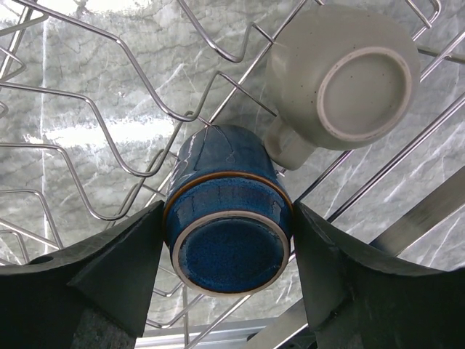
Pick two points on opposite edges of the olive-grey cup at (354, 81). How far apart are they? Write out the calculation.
Physical size: about 6.9 cm
Endpoints: (266, 62), (412, 94)
Size in the image = sqrt((412 - 266)^2 + (94 - 62)^2) = 149 px
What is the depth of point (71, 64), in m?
0.181
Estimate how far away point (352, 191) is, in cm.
23.8
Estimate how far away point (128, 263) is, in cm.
9.7
